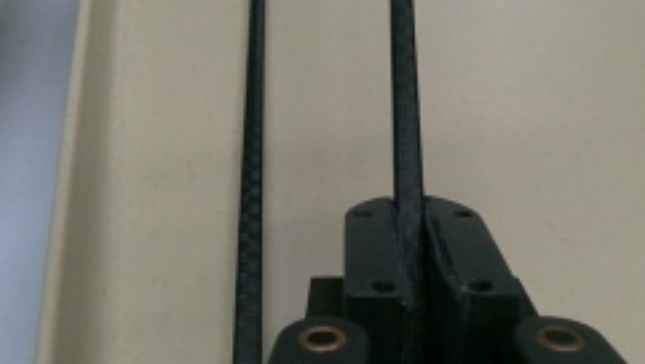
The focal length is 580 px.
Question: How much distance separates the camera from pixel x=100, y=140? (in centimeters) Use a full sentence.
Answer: From the lens, pixel x=100, y=140 is about 14.1 cm away.

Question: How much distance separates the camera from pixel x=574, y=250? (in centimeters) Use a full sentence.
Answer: From the lens, pixel x=574, y=250 is about 13.3 cm away.

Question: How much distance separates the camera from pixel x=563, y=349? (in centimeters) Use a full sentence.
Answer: From the lens, pixel x=563, y=349 is about 6.5 cm away.

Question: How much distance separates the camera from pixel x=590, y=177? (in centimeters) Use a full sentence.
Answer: From the lens, pixel x=590, y=177 is about 14.8 cm away.

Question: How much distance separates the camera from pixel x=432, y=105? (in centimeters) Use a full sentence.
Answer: From the lens, pixel x=432, y=105 is about 16.2 cm away.

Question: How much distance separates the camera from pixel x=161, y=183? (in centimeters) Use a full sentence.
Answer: From the lens, pixel x=161, y=183 is about 13.7 cm away.

